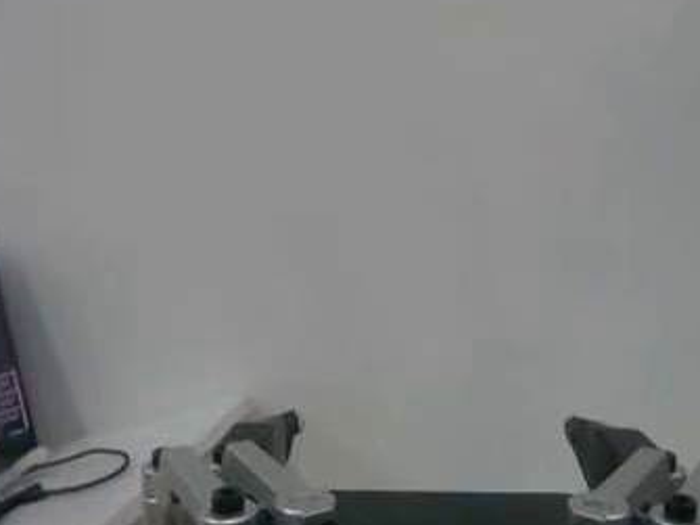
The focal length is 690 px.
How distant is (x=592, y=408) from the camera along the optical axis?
2.240 feet

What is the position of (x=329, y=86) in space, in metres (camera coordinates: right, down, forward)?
(-0.020, -0.181, 0.711)

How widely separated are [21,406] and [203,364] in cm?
20.7

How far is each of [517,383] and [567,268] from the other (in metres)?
0.130

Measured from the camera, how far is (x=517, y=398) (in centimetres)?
70.2

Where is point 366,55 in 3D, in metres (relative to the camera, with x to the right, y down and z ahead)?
(0.018, -0.210, 0.697)

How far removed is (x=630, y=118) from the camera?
2.089 ft

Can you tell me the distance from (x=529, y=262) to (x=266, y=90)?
32.6 cm

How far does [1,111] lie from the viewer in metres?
0.812

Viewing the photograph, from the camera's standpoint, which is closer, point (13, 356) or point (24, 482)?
point (24, 482)

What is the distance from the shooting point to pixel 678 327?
0.650 meters

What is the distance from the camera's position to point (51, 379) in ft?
2.764

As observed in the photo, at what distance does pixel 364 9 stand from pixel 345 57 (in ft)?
0.167

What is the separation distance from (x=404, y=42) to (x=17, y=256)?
50.9cm

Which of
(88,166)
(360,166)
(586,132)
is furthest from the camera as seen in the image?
(88,166)

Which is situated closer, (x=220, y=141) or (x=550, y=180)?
(x=550, y=180)

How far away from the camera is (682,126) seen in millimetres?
624

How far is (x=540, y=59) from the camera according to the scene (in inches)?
25.69

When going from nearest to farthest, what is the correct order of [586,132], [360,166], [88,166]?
[586,132] < [360,166] < [88,166]

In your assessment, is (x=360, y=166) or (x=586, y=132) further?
(x=360, y=166)

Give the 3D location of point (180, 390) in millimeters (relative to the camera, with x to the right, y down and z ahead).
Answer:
(-190, 144, 799)

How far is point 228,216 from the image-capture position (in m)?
0.757

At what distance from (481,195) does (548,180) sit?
0.067 m
